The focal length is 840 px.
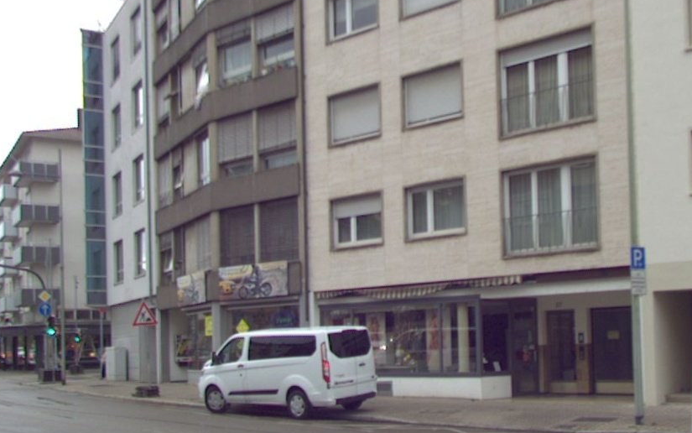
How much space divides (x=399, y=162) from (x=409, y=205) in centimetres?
115

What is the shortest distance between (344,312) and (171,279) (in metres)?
9.84

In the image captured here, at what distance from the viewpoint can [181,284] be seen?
29.7 metres

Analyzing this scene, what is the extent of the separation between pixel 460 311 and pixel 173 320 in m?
15.1

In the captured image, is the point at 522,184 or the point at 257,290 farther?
the point at 257,290

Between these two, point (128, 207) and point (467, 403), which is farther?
point (128, 207)

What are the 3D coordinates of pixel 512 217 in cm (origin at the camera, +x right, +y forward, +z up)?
(411, 2056, -3)

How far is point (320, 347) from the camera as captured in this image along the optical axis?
1821 centimetres

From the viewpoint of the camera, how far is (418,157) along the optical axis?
73.0ft

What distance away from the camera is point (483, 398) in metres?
20.5

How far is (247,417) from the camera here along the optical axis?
2000 cm

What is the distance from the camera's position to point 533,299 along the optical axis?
22275mm

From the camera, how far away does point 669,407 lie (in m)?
17.2

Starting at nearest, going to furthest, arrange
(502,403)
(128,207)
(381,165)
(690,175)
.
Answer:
(690,175)
(502,403)
(381,165)
(128,207)

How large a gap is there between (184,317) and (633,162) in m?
21.5

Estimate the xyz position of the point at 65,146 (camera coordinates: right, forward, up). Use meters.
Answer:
(-19.87, 61.08, 4.72)

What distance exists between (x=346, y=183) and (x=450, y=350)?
5.45 metres

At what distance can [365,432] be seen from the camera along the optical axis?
15.5 meters

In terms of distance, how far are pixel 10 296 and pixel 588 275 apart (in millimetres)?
60982

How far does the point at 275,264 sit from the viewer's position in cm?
2520

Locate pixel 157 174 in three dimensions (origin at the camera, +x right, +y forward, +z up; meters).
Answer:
(-7.35, 33.37, 1.55)

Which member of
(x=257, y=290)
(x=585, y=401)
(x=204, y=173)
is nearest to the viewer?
(x=585, y=401)

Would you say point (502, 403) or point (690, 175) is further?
point (502, 403)
